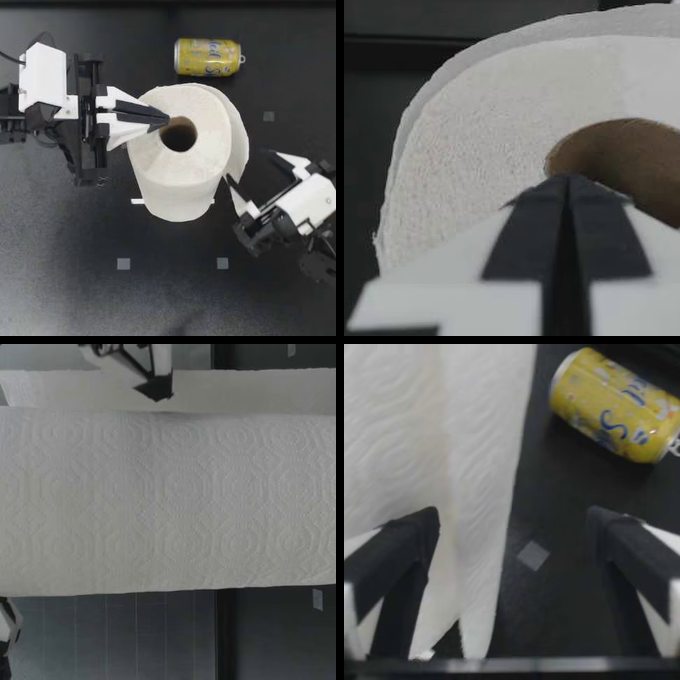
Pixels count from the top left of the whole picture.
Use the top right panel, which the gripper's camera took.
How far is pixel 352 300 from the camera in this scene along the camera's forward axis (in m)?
0.445

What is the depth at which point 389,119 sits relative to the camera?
557mm

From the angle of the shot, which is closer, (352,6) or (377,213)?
(377,213)

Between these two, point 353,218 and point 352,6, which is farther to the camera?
point 352,6

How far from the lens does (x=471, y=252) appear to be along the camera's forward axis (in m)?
0.082

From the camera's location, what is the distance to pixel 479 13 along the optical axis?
648mm

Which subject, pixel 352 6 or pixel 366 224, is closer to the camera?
pixel 366 224

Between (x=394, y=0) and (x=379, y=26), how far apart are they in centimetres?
4.3

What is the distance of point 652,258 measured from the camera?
0.078 meters

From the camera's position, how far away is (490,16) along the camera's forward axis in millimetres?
644

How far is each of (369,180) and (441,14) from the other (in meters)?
0.214

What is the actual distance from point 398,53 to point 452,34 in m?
0.056

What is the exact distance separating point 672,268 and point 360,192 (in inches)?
17.78

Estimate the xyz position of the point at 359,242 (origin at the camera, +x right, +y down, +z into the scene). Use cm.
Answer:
(-10.7, 5.3, 47.5)

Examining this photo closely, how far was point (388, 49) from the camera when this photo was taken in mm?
605

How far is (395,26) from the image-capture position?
0.644 metres

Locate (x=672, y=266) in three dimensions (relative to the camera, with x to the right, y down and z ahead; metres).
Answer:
(0.019, 0.012, 0.076)

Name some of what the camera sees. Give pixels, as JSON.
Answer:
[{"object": "cardboard core", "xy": [647, 157]}]
